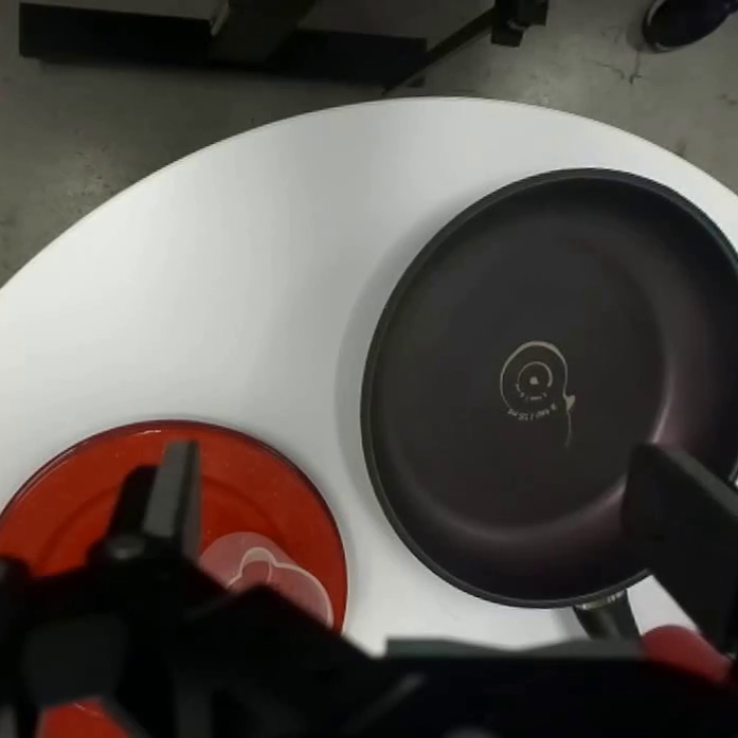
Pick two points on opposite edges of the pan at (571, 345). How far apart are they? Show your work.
Actual span: about 31.1 cm
Edge pixels: (444, 577), (680, 196)
Span in the image = sqrt((680 - 444)^2 + (577 - 196)^2) = 448 px
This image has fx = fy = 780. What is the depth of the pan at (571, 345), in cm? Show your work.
Depth = focal length * actual span / span in the image = 780 * 31.1 / 448 = 54.1 cm
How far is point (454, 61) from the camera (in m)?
1.381
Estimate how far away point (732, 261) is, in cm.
54.8
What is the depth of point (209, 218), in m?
0.523
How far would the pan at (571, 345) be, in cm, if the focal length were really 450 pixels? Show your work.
Depth = focal length * actual span / span in the image = 450 * 31.1 / 448 = 31.2 cm
